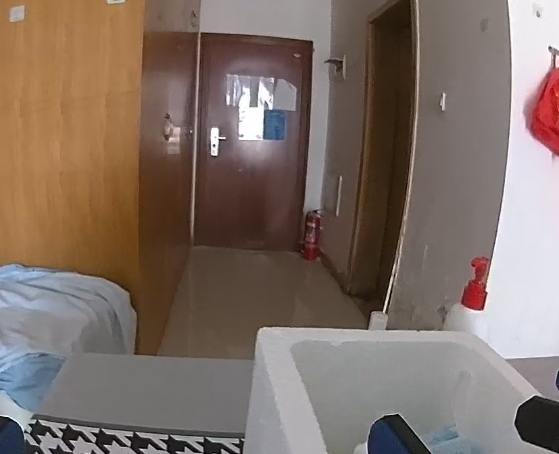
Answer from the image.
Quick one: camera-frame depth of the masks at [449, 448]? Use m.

roughly 0.23 metres

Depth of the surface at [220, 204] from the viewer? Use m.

roughly 3.86 metres

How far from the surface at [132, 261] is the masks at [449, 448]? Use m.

roughly 1.27 metres

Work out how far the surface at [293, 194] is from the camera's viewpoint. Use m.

roughly 3.95 metres

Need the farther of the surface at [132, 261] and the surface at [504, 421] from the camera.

the surface at [132, 261]

